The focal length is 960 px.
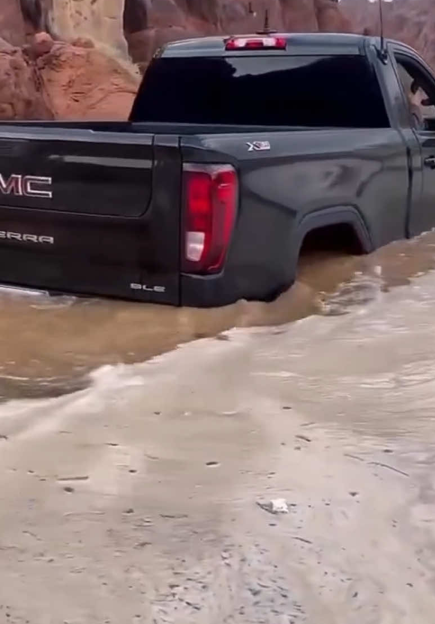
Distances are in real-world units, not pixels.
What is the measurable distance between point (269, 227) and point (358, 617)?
7.75 ft

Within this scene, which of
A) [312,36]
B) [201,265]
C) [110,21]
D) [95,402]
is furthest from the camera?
[110,21]

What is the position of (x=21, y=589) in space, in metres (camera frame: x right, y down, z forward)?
(-0.44, 0.62, 2.16)

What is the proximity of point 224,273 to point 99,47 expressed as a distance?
21.6 meters

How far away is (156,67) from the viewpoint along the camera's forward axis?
6.23 m

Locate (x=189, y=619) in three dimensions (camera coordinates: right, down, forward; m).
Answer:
(-0.06, 0.66, 2.08)

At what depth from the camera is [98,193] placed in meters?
4.10

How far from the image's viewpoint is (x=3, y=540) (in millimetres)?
2381

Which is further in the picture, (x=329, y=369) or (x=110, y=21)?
(x=110, y=21)

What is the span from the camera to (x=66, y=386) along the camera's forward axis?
351cm

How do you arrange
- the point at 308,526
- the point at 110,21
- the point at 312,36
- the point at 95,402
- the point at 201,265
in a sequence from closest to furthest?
the point at 308,526 < the point at 95,402 < the point at 201,265 < the point at 312,36 < the point at 110,21

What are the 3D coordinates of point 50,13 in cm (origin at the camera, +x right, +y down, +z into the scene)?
(-434, -775, 2452)

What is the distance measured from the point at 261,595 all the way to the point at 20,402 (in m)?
1.44

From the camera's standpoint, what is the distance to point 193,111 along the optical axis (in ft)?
20.0

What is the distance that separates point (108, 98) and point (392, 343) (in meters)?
16.0

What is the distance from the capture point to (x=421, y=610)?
6.95 feet

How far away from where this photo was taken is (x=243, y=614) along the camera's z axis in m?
2.10

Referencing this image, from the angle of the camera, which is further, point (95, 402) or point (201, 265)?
point (201, 265)

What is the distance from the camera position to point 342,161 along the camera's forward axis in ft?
15.6

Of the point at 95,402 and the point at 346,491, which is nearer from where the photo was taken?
the point at 346,491

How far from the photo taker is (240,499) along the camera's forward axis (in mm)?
2642

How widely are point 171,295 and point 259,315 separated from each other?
45 centimetres

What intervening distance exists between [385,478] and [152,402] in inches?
36.5
